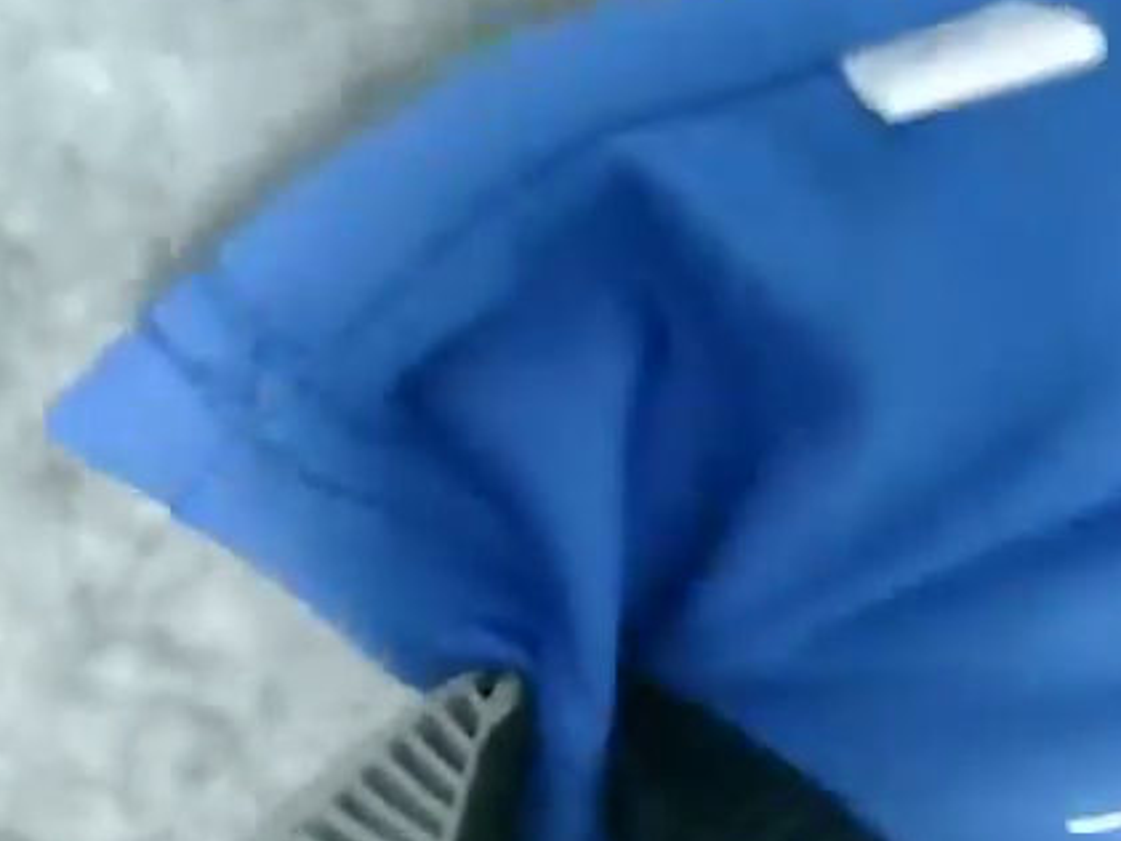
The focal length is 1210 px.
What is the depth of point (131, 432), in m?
0.125
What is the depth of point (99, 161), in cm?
12.9
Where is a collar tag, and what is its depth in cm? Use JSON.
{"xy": [973, 57], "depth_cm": 11.6}
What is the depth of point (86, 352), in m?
0.137
